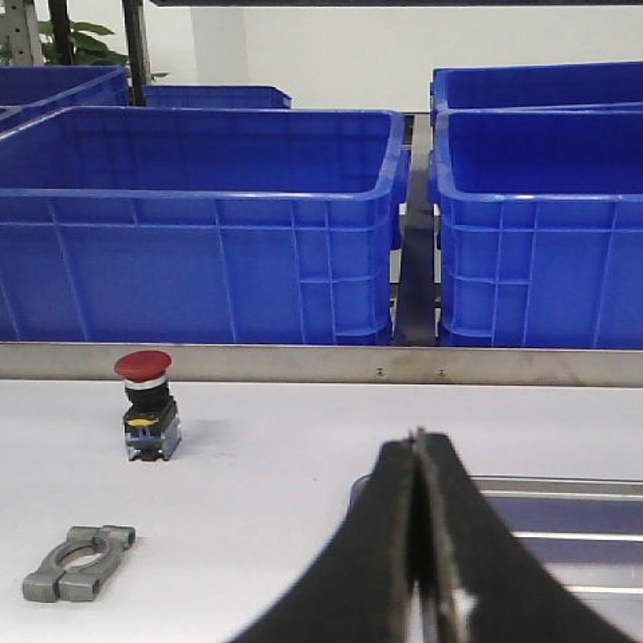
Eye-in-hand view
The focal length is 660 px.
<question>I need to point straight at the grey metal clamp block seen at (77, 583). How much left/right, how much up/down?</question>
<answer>left 18.1 centimetres / down 19.5 centimetres</answer>
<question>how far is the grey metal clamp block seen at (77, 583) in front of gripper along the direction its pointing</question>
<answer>18.5 centimetres</answer>
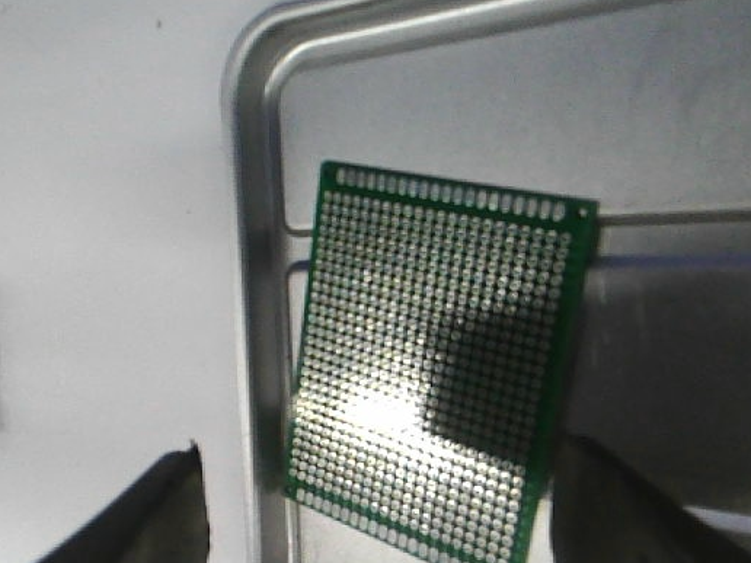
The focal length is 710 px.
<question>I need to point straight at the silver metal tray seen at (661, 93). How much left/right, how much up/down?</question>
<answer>right 4.6 centimetres / up 6.1 centimetres</answer>
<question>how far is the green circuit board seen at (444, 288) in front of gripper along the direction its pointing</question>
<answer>3.8 centimetres</answer>
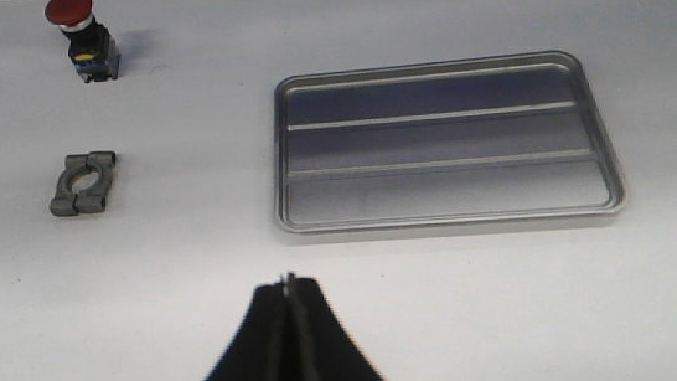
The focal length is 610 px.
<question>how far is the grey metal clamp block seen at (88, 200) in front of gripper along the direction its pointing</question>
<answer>31.5 centimetres</answer>
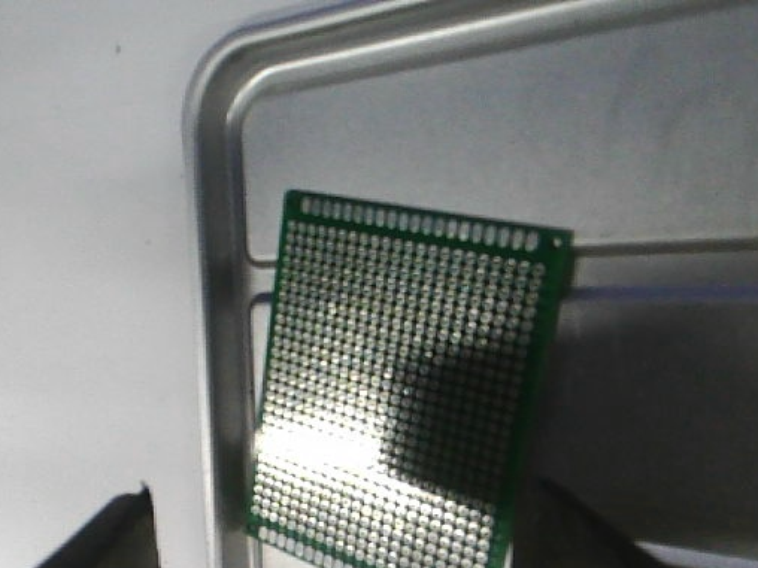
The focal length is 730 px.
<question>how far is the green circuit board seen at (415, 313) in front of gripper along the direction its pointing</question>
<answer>3.8 centimetres</answer>
